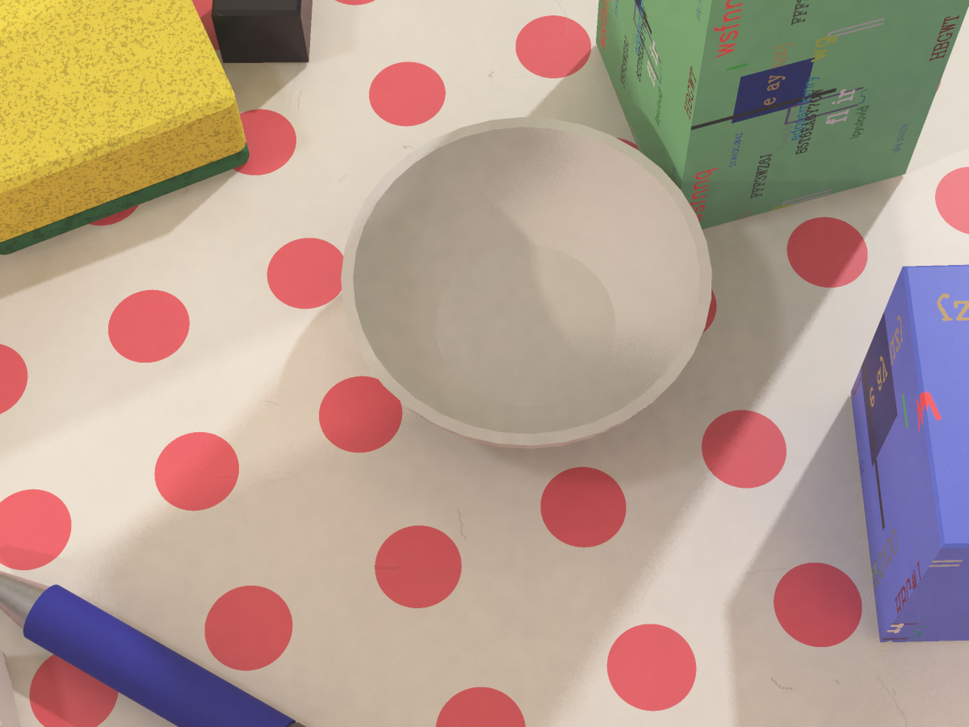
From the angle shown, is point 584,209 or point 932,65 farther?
point 584,209

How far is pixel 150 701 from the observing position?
424 millimetres

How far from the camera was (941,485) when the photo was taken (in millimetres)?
382

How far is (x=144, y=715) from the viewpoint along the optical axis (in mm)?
435

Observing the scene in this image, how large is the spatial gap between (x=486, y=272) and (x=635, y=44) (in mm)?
72

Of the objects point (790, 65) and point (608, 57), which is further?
point (608, 57)

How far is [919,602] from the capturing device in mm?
410

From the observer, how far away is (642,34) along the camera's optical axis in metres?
0.460

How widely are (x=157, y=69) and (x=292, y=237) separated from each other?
5.7 cm

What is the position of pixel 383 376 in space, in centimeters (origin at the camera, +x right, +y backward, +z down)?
(-2.5, -43.7, 0.3)

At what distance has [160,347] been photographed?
477 millimetres

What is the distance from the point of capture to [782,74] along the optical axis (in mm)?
429

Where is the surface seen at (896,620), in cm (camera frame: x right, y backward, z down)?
(9.7, -42.3, 6.0)

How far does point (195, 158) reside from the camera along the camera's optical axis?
1.597 feet

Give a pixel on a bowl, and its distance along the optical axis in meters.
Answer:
[526, 282], 0.479 meters

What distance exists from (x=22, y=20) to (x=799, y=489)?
24.1 cm

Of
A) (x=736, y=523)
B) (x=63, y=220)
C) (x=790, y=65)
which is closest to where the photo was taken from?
(x=790, y=65)

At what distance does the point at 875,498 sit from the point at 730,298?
71 mm
